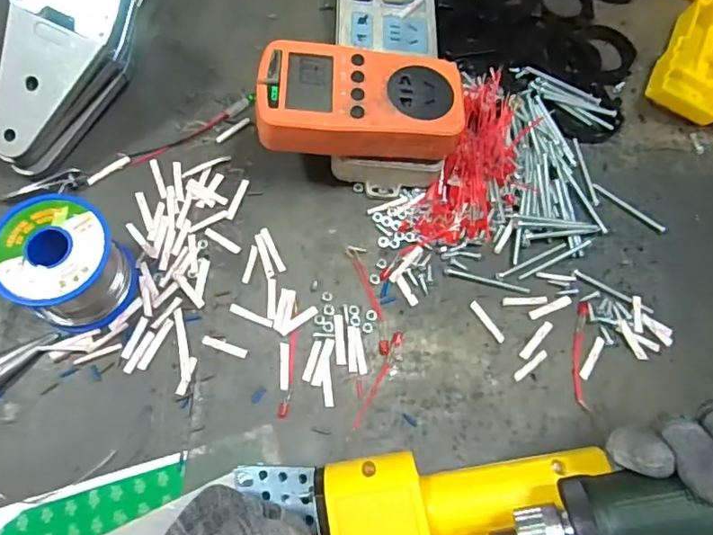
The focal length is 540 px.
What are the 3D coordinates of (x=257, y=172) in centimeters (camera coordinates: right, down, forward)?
(-7.2, -6.9, 38.3)

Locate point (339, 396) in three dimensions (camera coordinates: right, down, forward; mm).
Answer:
(-12, 79, 337)

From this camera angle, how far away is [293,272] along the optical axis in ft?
1.191

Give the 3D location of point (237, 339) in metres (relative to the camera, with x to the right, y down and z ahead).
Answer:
(-0.076, 0.045, 0.343)

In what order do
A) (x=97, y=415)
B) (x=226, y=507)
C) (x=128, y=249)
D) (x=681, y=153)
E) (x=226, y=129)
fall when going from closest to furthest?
1. (x=226, y=507)
2. (x=97, y=415)
3. (x=128, y=249)
4. (x=226, y=129)
5. (x=681, y=153)

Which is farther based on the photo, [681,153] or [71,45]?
[681,153]

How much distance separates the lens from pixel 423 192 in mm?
384

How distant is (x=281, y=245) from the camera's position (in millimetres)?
368

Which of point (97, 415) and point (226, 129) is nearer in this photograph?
point (97, 415)

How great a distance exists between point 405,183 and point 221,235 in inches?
5.22

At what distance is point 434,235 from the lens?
0.378 meters

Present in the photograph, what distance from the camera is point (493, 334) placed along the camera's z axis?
0.365 m

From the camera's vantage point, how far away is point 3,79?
1.087ft

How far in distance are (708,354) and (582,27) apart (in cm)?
27.4

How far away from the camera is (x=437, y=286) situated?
14.56 inches

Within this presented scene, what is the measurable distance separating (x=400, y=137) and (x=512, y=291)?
131 millimetres

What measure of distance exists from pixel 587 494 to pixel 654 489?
0.085 feet

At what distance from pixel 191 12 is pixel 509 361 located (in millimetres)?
369

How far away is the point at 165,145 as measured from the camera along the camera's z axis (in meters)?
0.386

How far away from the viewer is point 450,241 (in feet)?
1.239

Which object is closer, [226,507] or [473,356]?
[226,507]

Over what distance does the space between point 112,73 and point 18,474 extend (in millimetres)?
265

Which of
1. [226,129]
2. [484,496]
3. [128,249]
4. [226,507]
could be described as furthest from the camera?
[226,129]
